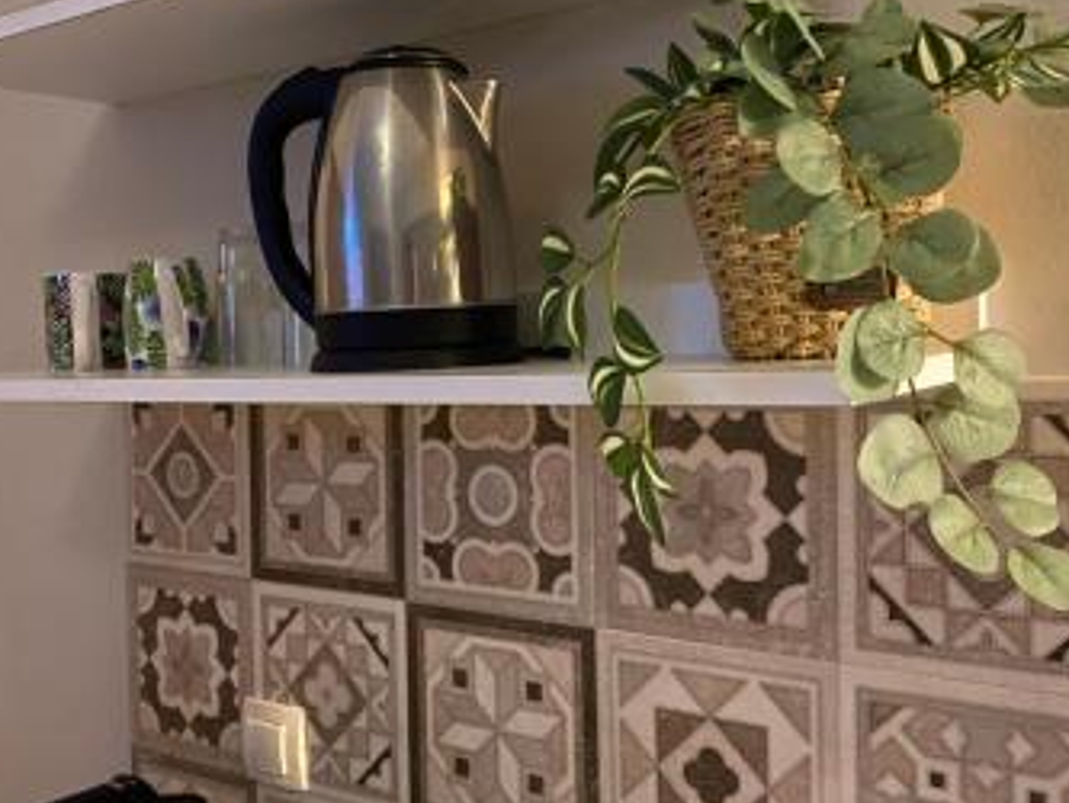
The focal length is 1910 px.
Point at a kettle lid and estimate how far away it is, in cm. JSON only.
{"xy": [409, 59], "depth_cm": 148.5}
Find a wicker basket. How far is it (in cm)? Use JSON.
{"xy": [752, 255], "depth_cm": 130.8}
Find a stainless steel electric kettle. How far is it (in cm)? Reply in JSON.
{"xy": [393, 213], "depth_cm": 146.6}
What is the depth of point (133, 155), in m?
1.942
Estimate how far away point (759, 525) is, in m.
1.487
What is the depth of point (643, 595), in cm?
155.2
